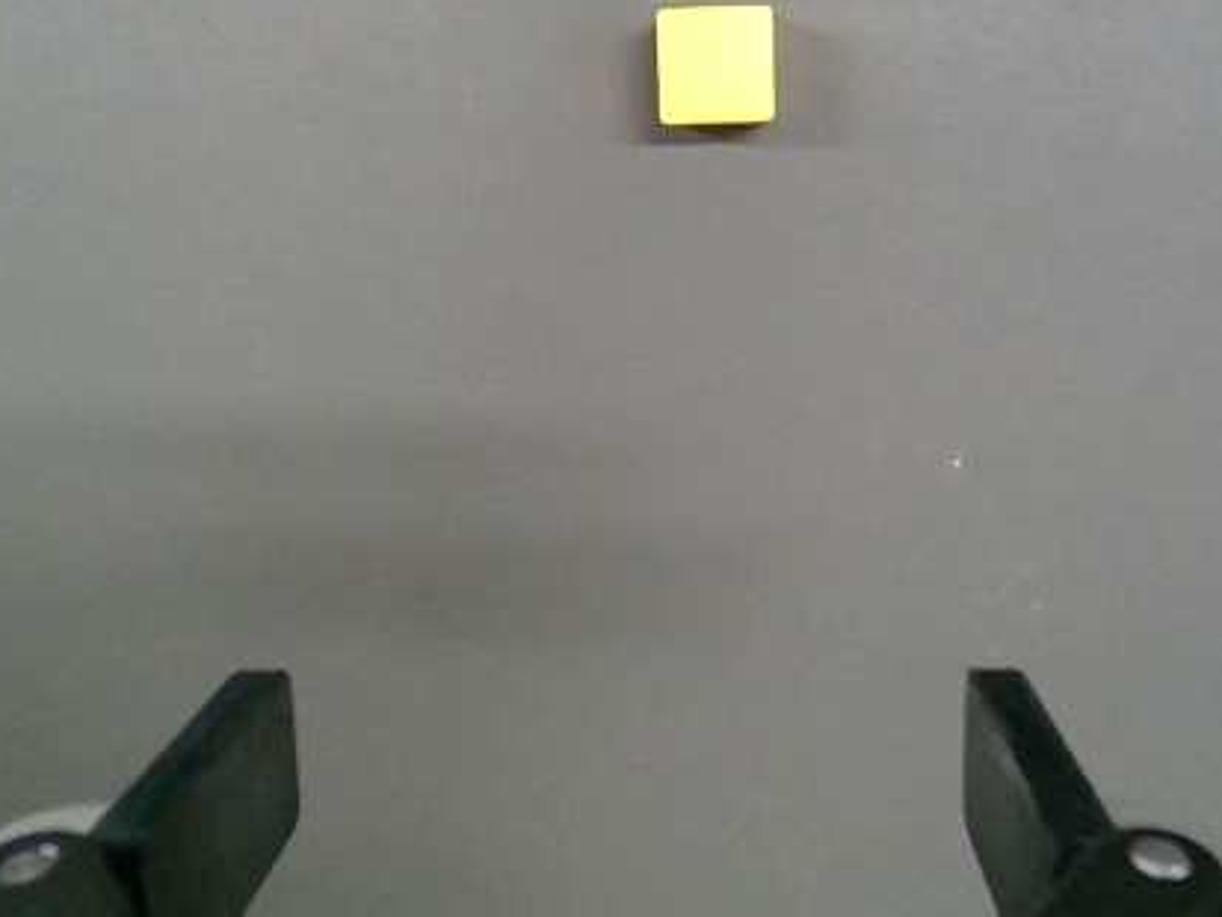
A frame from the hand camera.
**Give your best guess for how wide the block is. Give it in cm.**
I'd put it at 5.0 centimeters.

